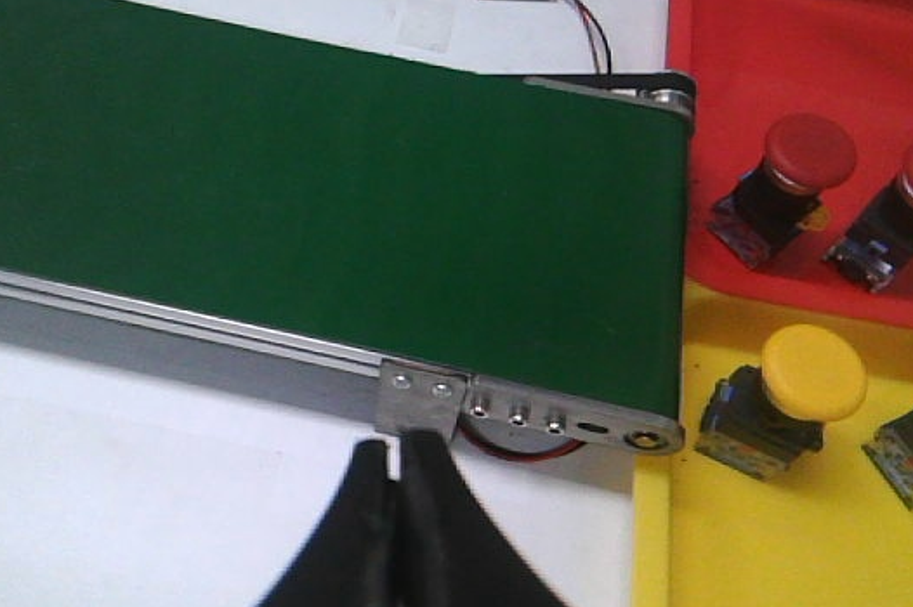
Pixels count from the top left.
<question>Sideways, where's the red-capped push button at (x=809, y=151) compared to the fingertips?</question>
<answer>From here, 0.17m right.</answer>
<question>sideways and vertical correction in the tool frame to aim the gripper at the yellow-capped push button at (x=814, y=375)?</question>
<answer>Shift 0.15m right and 0.08m down.</answer>
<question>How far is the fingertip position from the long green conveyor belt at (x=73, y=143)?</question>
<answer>Approximately 0.29m.</answer>
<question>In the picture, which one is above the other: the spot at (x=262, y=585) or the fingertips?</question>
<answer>In the picture, the fingertips are above the spot at (x=262, y=585).</answer>
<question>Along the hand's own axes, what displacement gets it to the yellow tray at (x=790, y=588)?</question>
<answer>It's 0.16m right, 0.17m down and 0.18m forward.</answer>
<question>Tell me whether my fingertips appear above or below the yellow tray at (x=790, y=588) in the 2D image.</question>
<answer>In the 2D image, the fingertips are above the yellow tray at (x=790, y=588).</answer>
